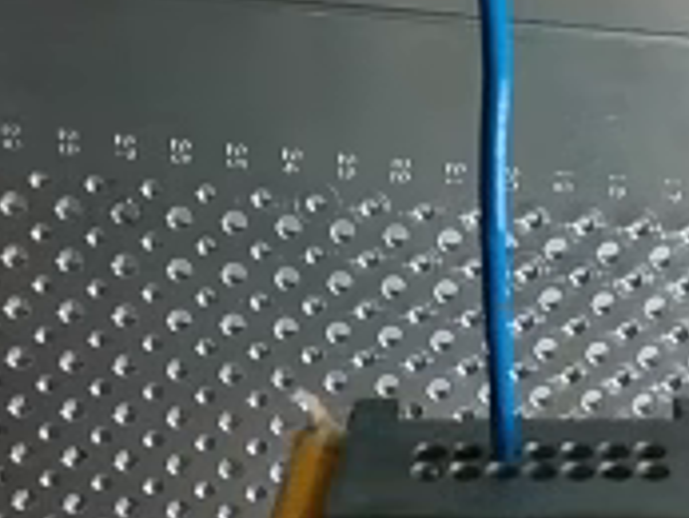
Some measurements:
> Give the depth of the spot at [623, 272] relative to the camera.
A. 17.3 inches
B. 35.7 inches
A.
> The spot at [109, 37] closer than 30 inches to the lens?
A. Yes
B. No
A.
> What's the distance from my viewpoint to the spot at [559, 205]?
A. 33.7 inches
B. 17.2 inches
B.
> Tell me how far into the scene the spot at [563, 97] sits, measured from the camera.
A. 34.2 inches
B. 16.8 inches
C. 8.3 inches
B.
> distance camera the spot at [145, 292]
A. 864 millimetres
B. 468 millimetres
B.
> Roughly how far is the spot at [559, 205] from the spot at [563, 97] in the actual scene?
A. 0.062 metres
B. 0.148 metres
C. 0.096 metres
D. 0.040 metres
D.
